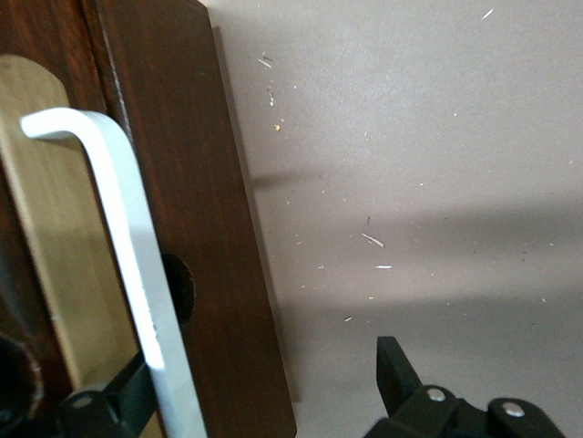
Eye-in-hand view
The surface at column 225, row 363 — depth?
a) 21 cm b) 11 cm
a
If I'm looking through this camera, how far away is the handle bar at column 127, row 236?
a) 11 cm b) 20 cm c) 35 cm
a
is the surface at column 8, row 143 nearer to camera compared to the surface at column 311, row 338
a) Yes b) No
a
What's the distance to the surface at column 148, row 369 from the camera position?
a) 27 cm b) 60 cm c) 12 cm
c
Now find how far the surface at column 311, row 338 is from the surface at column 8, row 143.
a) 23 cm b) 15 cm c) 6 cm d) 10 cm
a
